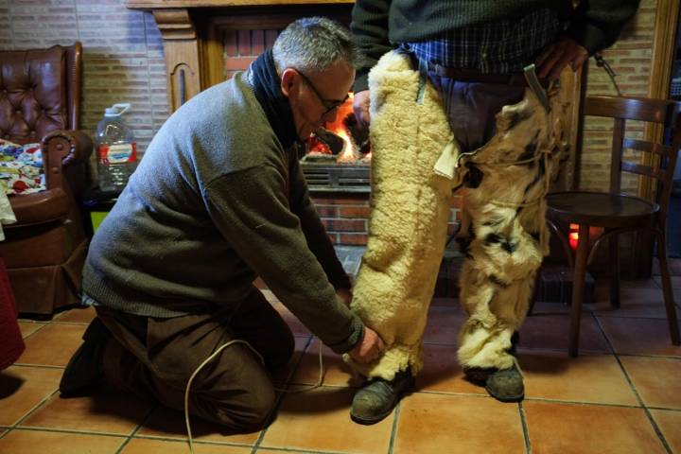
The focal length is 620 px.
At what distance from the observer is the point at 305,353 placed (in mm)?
1927

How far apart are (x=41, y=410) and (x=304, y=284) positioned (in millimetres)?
828

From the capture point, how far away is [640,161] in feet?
8.04

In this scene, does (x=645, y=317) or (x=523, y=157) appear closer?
(x=523, y=157)

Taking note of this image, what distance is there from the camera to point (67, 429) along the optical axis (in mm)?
1521

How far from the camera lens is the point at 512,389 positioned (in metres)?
1.60

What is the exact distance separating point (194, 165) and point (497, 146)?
0.68 meters

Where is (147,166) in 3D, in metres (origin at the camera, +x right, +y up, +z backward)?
(-0.44, 0.14, -1.42)

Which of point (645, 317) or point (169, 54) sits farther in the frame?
point (169, 54)

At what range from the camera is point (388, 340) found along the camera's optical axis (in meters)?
1.58

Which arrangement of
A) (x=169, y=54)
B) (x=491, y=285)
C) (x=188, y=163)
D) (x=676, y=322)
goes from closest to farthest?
(x=188, y=163) < (x=491, y=285) < (x=676, y=322) < (x=169, y=54)

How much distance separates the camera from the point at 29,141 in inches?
109

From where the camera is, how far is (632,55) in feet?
7.64

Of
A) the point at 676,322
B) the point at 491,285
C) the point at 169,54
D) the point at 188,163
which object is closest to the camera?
the point at 188,163

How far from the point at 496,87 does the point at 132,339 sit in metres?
1.03

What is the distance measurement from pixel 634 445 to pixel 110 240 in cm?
130

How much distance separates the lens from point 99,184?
2.82 metres

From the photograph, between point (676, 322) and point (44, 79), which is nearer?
point (676, 322)

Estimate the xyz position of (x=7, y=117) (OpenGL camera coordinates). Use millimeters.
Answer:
(-1492, 489, -2775)

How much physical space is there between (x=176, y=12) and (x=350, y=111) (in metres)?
0.83

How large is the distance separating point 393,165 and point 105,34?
1.95 metres

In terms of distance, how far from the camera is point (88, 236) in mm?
2566

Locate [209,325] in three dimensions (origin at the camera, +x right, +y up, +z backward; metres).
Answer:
(-0.32, -0.24, -1.51)
